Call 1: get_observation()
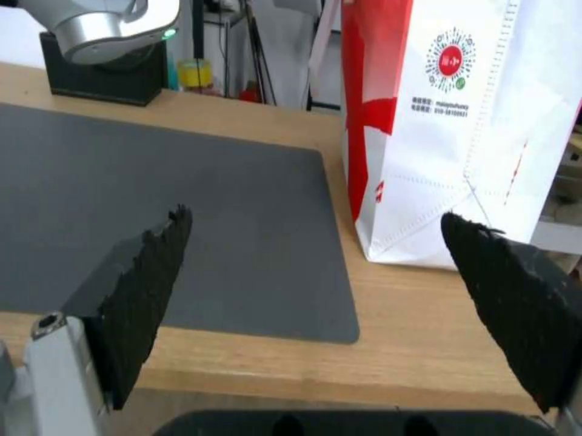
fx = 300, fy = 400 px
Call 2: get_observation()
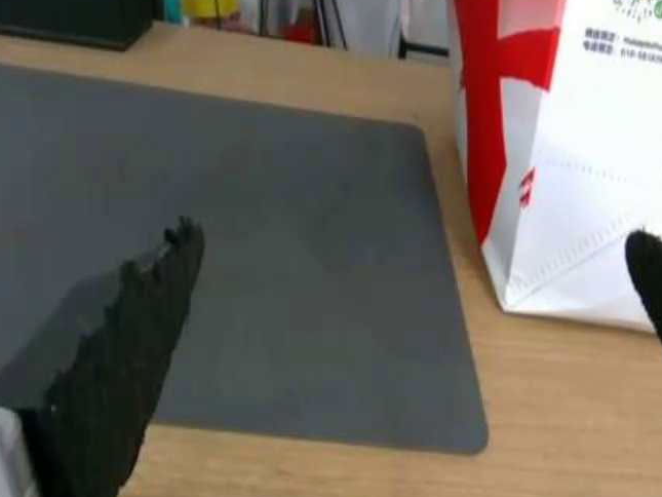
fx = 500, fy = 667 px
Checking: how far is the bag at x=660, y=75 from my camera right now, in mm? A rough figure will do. 310
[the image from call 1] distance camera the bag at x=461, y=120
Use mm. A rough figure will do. 330
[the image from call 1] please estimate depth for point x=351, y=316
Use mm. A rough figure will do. 340
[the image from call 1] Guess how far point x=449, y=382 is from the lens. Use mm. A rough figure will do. 303
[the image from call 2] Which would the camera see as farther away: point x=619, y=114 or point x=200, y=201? point x=200, y=201
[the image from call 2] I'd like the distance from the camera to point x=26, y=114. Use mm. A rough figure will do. 540
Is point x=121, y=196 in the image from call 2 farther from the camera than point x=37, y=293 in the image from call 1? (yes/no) Yes.
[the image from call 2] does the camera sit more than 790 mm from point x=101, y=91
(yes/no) No.
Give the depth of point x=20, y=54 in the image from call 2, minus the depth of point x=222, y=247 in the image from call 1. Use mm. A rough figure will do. 266
